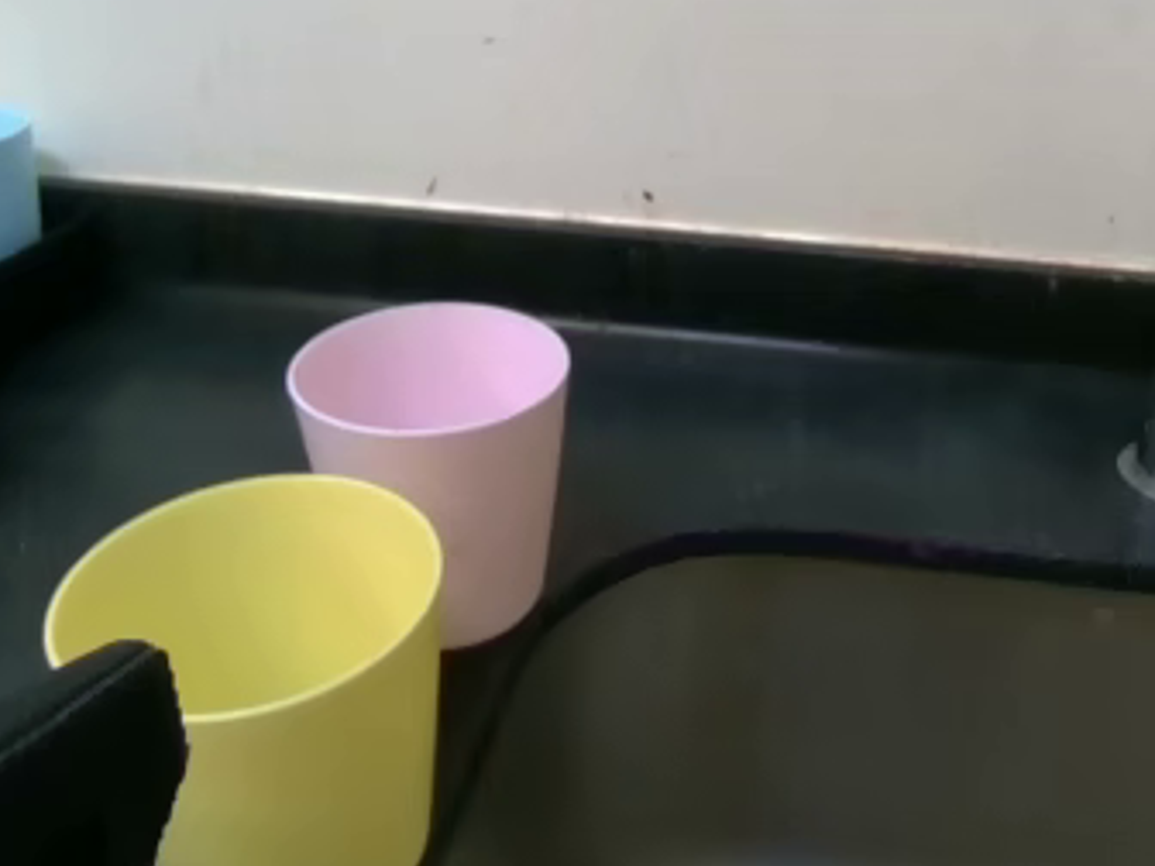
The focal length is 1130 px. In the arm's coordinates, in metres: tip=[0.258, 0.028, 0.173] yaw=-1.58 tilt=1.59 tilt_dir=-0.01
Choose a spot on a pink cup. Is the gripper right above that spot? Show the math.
Pink cup: pixel (427, 390)
Going straight down, the gripper lands: below the picture
Error right in the picture ≈ -0.090 m
Error up in the picture ≈ 0.217 m
Picture right, in the arm's axes = (cos(yaw), sin(yaw)) = (cos(-1.58), sin(-1.58)) = (-0.009, -1.000)
Picture up, in the arm's axes = (-sin(yaw), cos(yaw)) = (1.000, -0.009)
Move = error right × picture right + error up × picture up = -0.090 × (-0.009, -1.000) + 0.217 × (1.000, -0.009) = (0.218, 0.088) m
Goal = tip + move = (0.258, 0.028) + (0.218, 0.088) = (0.476, 0.116) m
Length of the move = √(0.218² + 0.088²) = 0.235 m
Lined up (within 0.02 m)? 0.235 ≥ 0.02, so no
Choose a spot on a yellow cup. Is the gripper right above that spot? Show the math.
Yellow cup: pixel (266, 579)
Going straight down, the gripper lands: below the picture
Error right in the picture ≈ -0.108 m
Error up in the picture ≈ 0.133 m
Picture right, in the arm's axes = (cos(yaw), sin(yaw)) = (cos(-1.58), sin(-1.58)) = (-0.009, -1.000)
Picture up, in the arm's axes = (-sin(yaw), cos(yaw)) = (1.000, -0.009)
Move = error right × picture right + error up × picture up = -0.108 × (-0.009, -1.000) + 0.133 × (1.000, -0.009) = (0.134, 0.107) m
Goal = tip + move = (0.258, 0.028) + (0.134, 0.107) = (0.392, 0.135) m
Length of the move = √(0.134² + 0.107²) = 0.171 m
Lined up (within 0.02 m)? 0.171 ≥ 0.02, so no
